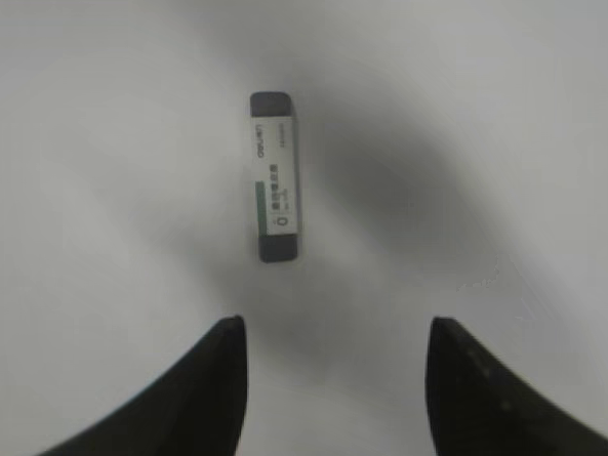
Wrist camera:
Your fingertips get to the eraser at (273, 175) if you move the hand 2.6cm to the left, 1.9cm up and 9.5cm forward.
